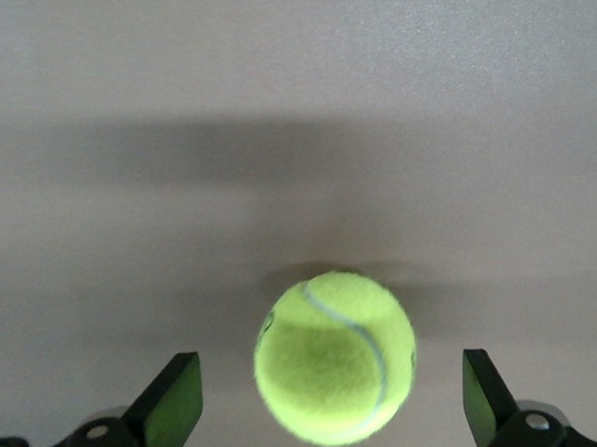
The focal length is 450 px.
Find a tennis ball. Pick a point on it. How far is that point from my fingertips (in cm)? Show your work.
Where the fingertips would meet: pixel (332, 359), depth ≈ 16.4 cm
Tennis ball: pixel (334, 353), depth ≈ 16.2 cm
Ahead = object depth − fingertip depth = 16.2 − 16.4 = -0.2 cm
Right of the fingertips ≈ 0.1 cm
Down from the fingertips ≈ -0.3 cm
Total distance = √(ahead² + right² + down²) = √((-0.2)² + 0.1² + (-0.3)²) = 0.4 cm
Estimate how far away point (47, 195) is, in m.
0.197
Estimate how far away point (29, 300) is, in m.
0.208
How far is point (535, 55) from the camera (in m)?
0.187
